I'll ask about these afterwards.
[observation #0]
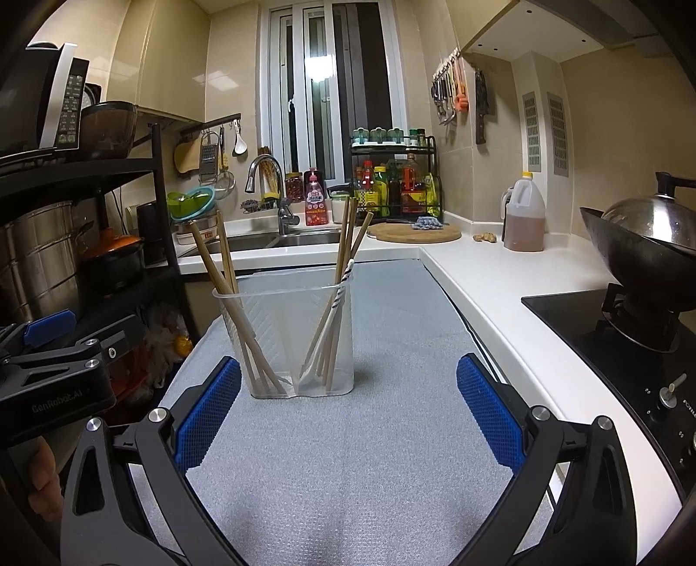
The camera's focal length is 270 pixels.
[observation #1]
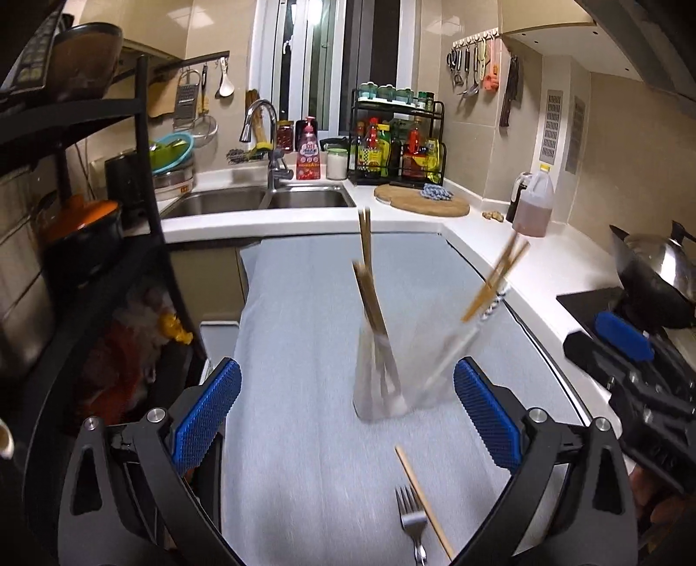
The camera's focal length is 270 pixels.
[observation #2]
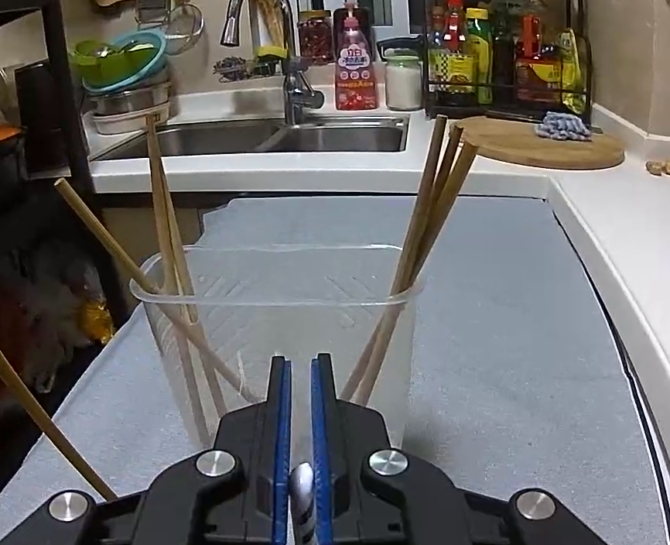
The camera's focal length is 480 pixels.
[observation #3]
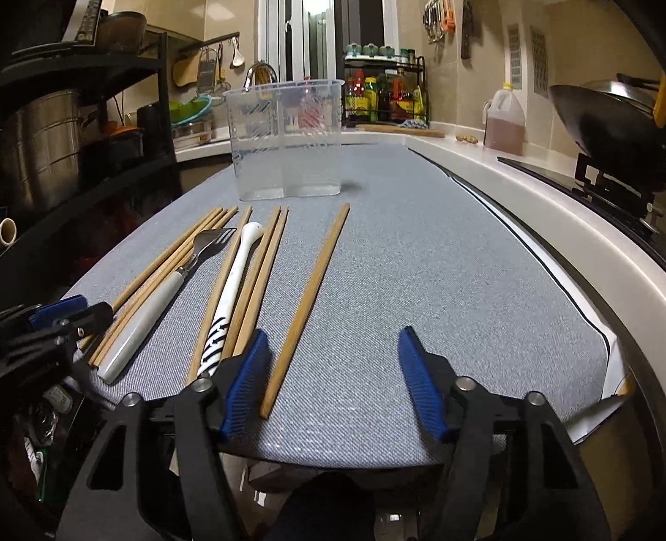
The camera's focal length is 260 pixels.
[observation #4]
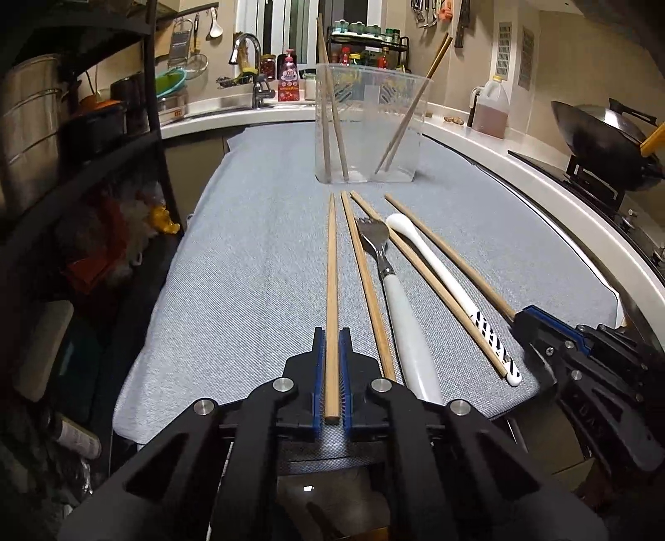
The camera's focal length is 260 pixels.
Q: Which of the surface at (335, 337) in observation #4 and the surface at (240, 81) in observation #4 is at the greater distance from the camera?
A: The surface at (240, 81) in observation #4
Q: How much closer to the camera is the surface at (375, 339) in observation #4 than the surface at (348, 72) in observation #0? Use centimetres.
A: 95.0 centimeters
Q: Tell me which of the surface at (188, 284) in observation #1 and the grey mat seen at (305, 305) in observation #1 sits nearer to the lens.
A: The grey mat seen at (305, 305) in observation #1
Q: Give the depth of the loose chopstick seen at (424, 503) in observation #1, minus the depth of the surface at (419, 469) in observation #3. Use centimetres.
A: 12.2 centimeters
